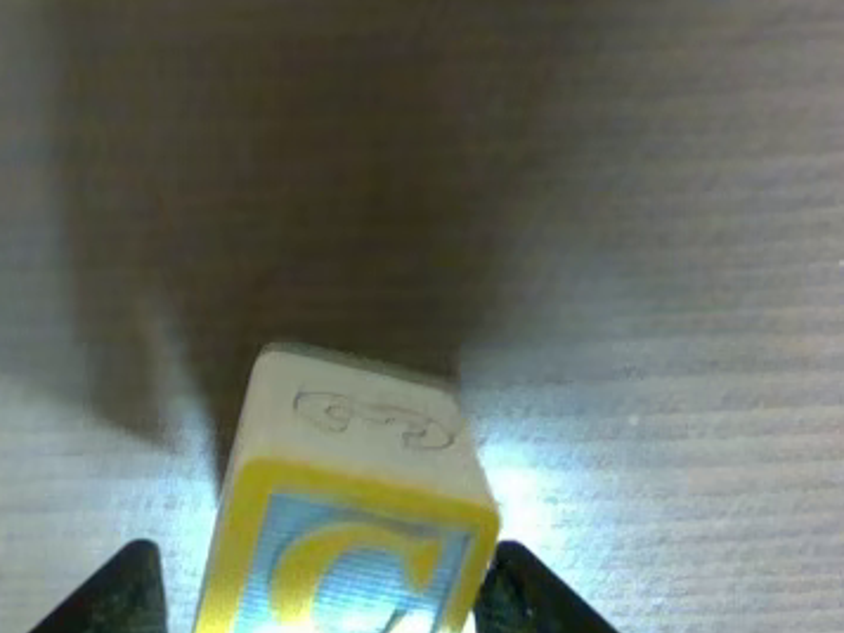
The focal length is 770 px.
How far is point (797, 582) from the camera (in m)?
0.12
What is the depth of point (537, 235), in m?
0.10
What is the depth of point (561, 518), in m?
0.12
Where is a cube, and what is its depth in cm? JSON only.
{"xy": [360, 513], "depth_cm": 8.4}
